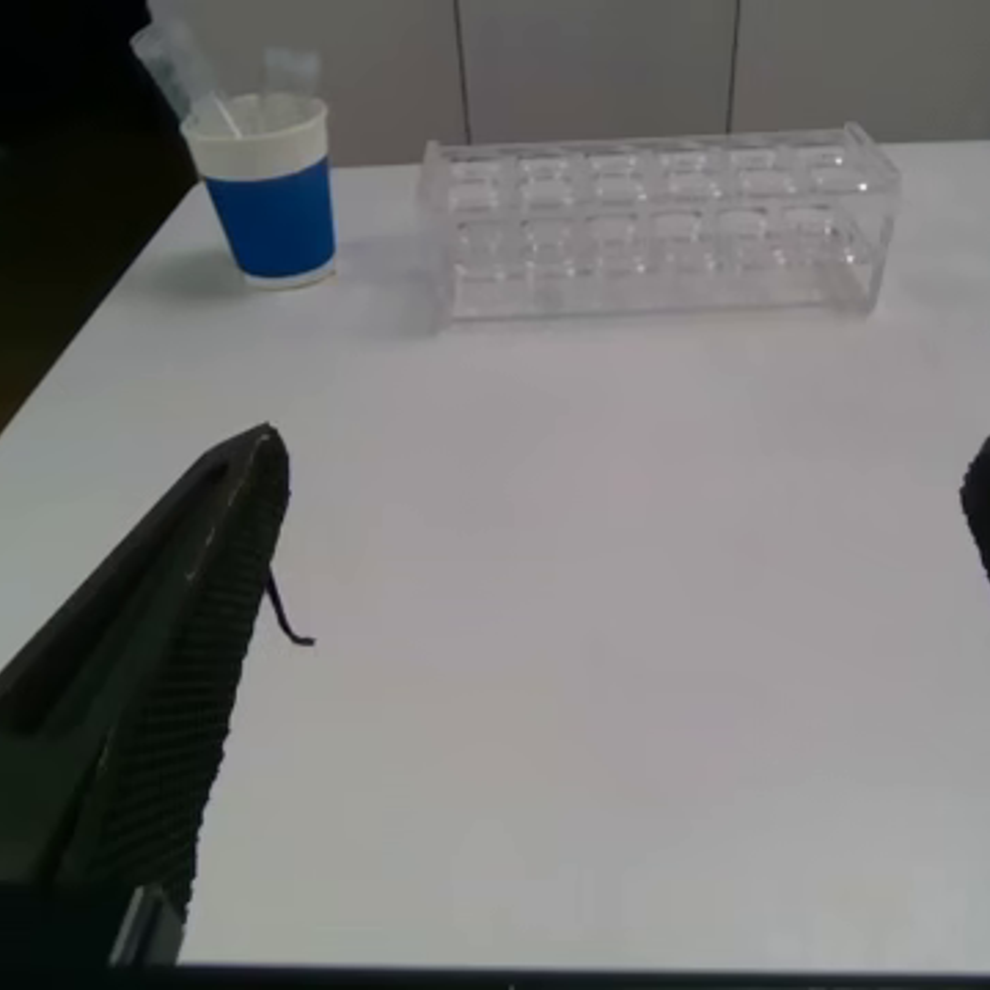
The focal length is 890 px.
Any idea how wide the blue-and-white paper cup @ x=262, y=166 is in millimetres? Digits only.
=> 66
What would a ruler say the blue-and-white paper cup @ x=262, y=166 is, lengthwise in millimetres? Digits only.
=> 107
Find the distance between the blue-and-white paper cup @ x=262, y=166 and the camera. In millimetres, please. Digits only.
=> 468
